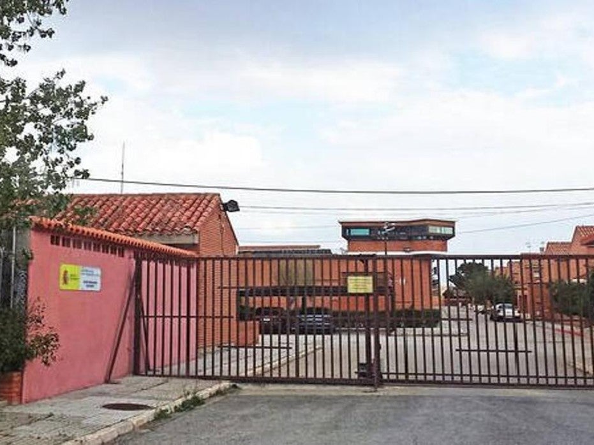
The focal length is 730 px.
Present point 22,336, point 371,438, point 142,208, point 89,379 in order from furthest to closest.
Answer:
point 142,208 → point 89,379 → point 22,336 → point 371,438

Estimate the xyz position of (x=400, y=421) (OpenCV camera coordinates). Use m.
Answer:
(1.41, 2.70, 9.91)

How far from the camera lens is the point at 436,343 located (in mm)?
26589

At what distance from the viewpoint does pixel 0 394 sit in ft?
34.0

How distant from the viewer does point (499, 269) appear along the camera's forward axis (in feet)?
45.2

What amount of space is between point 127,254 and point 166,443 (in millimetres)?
6564

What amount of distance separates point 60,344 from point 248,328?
372 inches

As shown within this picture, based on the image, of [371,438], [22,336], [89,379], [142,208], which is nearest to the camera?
[371,438]

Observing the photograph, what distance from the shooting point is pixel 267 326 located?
16.7m

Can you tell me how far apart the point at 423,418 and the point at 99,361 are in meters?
6.10

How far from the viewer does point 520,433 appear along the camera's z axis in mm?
9033

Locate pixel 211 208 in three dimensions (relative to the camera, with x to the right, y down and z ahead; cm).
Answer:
(-255, -43, 2159)

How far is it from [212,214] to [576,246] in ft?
126

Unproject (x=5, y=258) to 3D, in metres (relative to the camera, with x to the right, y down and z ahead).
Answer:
(-4.29, 0.53, 10.60)

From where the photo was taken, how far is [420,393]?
13.0 m

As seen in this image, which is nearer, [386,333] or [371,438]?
[371,438]

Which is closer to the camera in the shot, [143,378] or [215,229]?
[143,378]

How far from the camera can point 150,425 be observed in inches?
381

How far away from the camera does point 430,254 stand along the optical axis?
13.8 metres

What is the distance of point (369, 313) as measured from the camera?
13604 millimetres

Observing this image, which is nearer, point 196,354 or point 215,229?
point 196,354

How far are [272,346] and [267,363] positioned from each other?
262 centimetres

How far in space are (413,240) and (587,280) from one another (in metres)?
36.7
